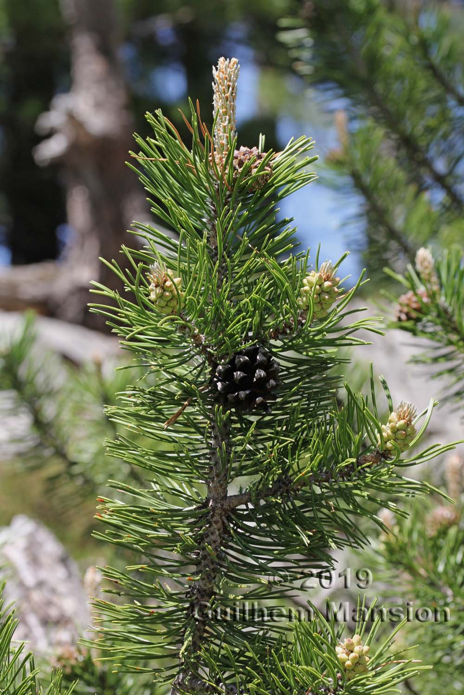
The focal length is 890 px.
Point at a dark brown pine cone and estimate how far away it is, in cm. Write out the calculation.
Location: (248, 379)
Opposite edges: (222, 404), (272, 356)
Size in the image = sqrt((272 - 222)^2 + (404 - 356)^2) = 69 px
Physical size ≈ 3.0 cm
Distance from the camera = focal length * physical size / size in the image = 890 * 3.0 / 69 = 38.7 cm
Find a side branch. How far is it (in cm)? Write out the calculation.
Location: (299, 483)
Opposite edges: (222, 507), (387, 455)
Size in the image = sqrt((387 - 222)^2 + (507 - 455)^2) = 173 px
Physical size ≈ 7.5 cm
Distance from the camera = focal length * physical size / size in the image = 890 * 7.5 / 173 = 38.6 cm
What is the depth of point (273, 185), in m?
0.402
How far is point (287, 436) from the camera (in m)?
0.398
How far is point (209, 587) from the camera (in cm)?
39.6
